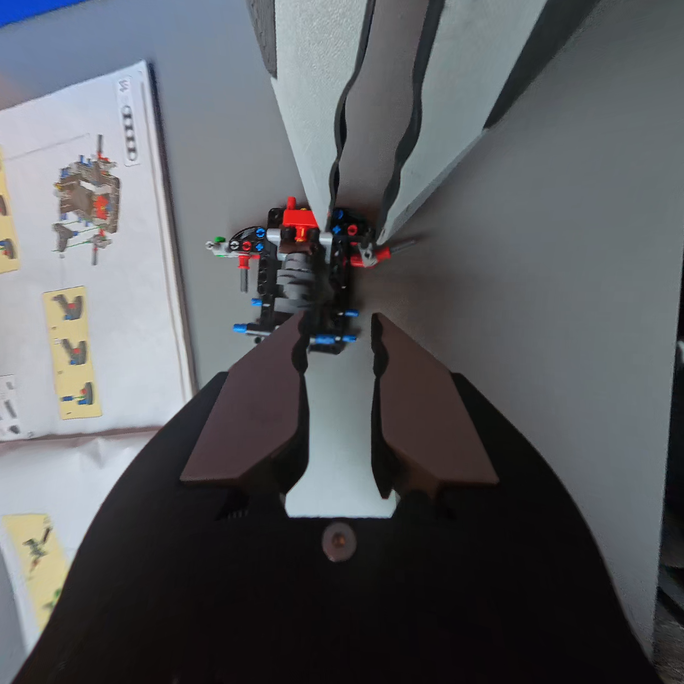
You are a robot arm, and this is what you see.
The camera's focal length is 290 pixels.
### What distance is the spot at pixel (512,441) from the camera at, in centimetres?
Estimated at 7 cm.

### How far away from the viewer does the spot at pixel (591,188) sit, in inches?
About 6 in from the camera.

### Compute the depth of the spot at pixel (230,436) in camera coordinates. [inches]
I'd estimate 3 in.

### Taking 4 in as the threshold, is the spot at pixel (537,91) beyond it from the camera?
yes

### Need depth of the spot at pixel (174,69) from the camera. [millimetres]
Estimated at 202 mm.

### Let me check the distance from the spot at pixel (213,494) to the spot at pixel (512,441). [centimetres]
Roughly 7 cm.

